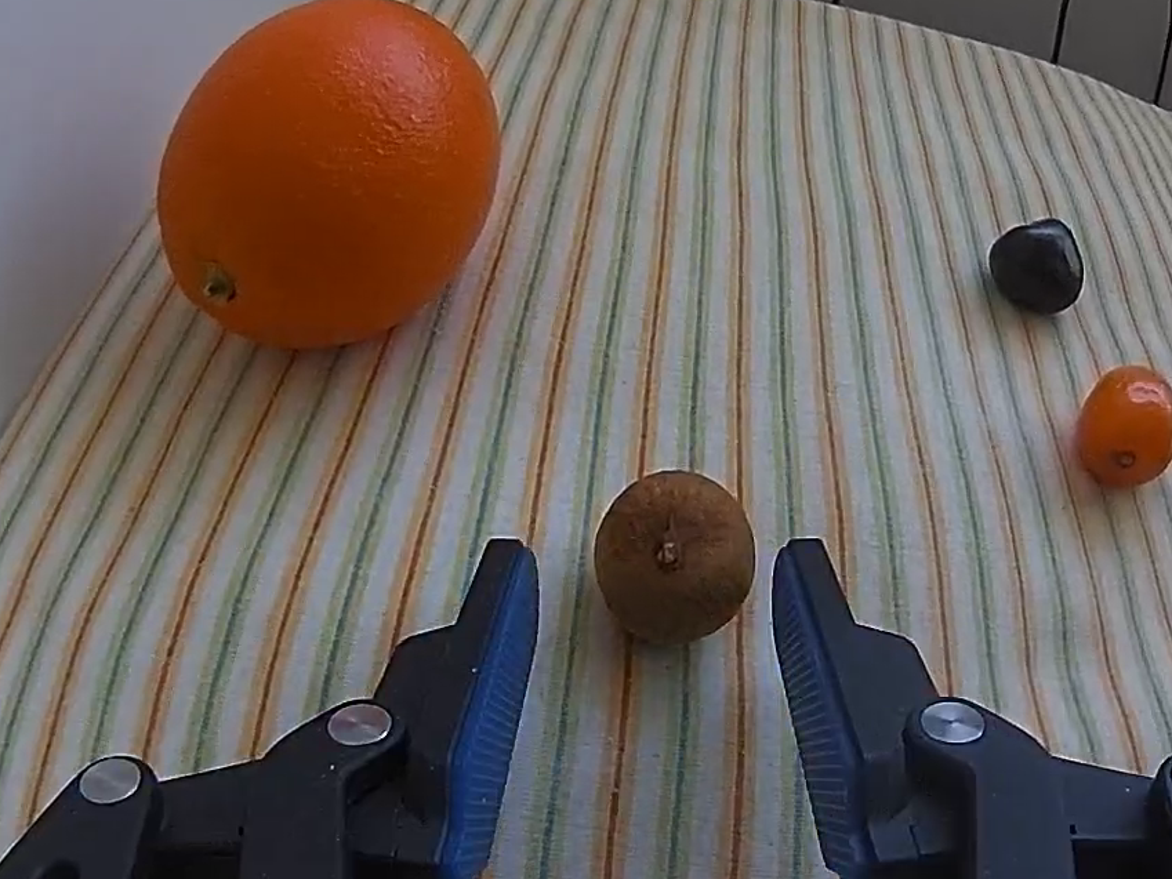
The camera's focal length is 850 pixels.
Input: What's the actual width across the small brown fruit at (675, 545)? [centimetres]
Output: 2.4
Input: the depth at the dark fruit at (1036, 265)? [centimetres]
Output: 19.2
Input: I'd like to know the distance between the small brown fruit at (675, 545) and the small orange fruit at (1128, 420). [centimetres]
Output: 10.3
